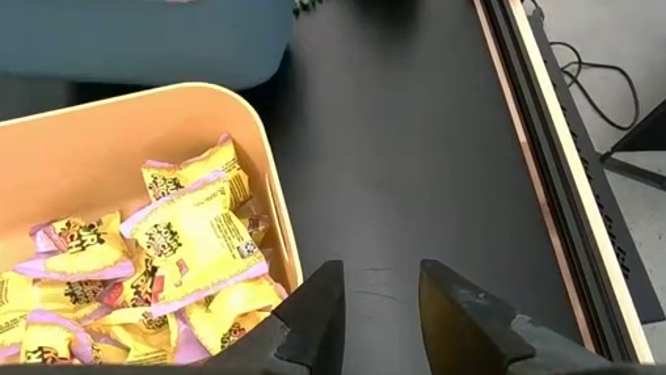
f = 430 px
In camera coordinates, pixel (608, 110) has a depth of 143.1 centimeters.
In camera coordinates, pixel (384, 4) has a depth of 48.0 centimeters.
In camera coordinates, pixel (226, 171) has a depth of 28.3 centimeters.
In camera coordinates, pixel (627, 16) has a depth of 161.7 centimeters.
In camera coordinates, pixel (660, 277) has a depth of 118.9 centimeters.
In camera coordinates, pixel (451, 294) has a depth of 8.1 centimeters.
